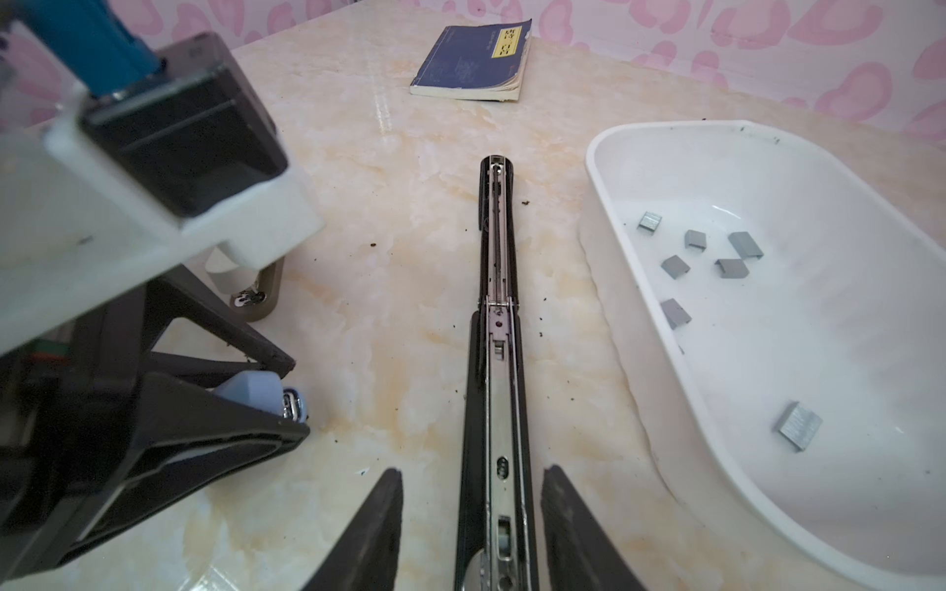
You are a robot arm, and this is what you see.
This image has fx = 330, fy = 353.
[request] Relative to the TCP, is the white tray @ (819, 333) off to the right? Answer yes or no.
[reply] Yes.
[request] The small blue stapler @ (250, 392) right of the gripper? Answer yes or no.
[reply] No.
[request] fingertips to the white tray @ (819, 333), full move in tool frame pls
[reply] The TCP reaches the white tray @ (819, 333) after a tool-frame translation of 22.6 cm to the right, 2.8 cm down and 11.5 cm forward.
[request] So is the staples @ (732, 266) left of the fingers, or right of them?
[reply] In the photo, the staples @ (732, 266) are found to the right of the gripper.
